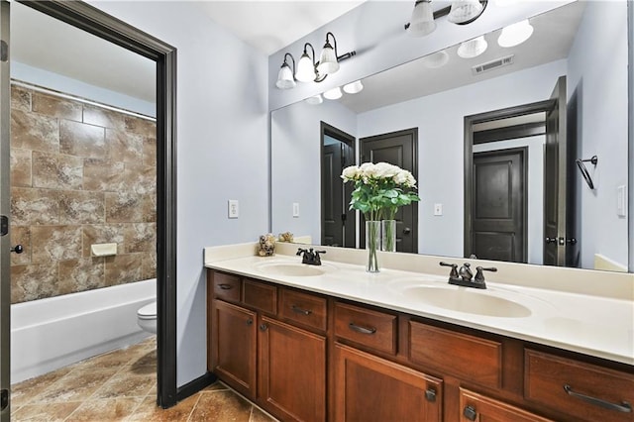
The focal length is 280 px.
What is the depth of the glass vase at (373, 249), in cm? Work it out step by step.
Edge pixels: (373, 220), (373, 273)
Physical size ≈ 28.8 cm
Size in the image = 273 − 220 = 53 px
Distance = focal length × physical size ÷ size in the image = 280 × 28.8 ÷ 53 = 152.2 cm
